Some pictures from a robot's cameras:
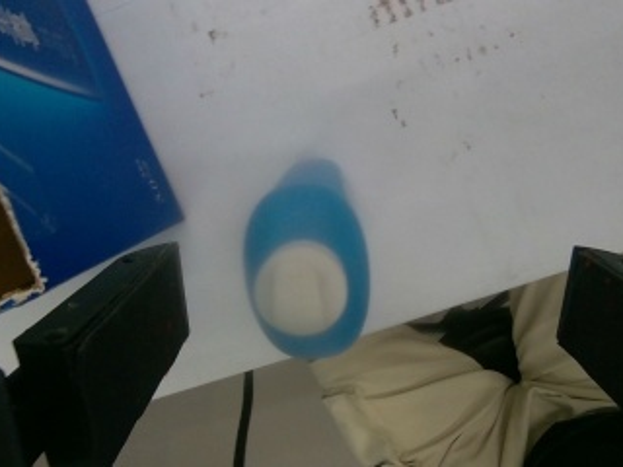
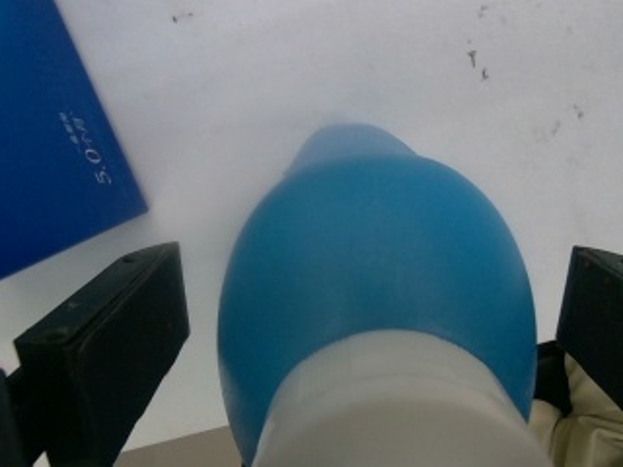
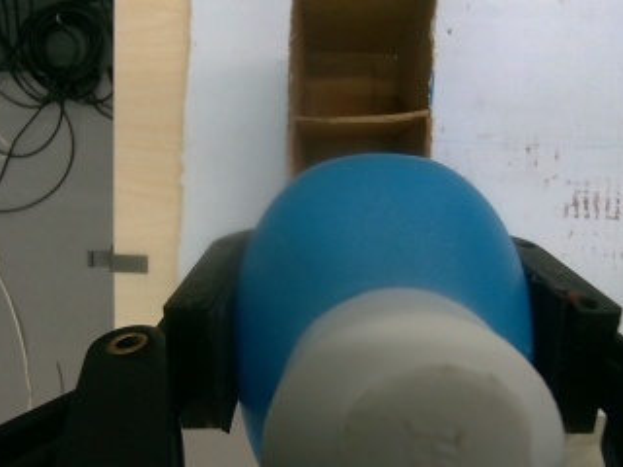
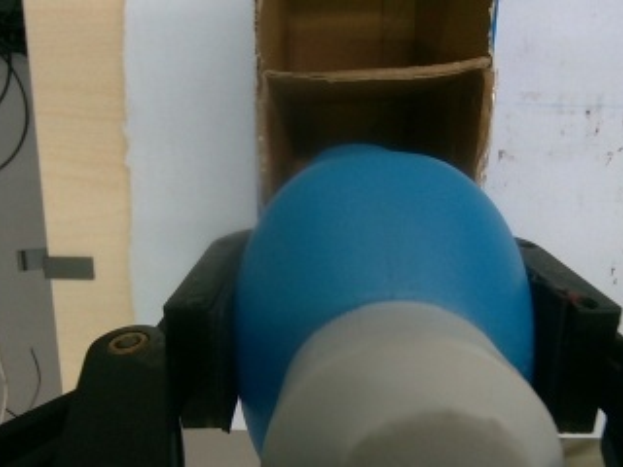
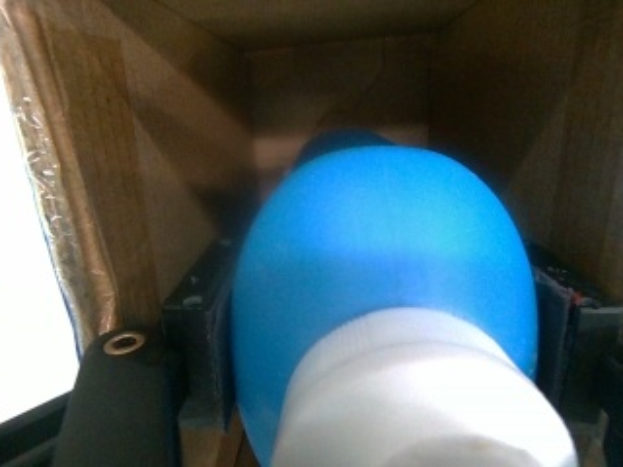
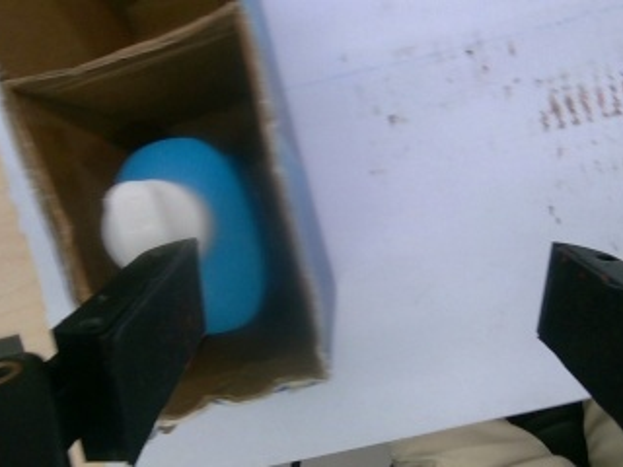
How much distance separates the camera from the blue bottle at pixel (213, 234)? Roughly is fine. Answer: roughly 6 in
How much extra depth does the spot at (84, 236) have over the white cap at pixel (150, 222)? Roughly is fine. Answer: roughly 2 in
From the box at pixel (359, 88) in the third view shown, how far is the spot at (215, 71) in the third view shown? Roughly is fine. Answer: roughly 6 in
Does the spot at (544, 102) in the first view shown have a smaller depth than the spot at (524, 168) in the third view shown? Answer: yep
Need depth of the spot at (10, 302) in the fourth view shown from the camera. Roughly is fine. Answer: roughly 47 in
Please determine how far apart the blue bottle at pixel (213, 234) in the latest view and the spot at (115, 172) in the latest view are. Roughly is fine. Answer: roughly 4 in
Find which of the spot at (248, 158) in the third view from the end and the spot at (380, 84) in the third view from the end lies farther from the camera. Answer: the spot at (248, 158) in the third view from the end
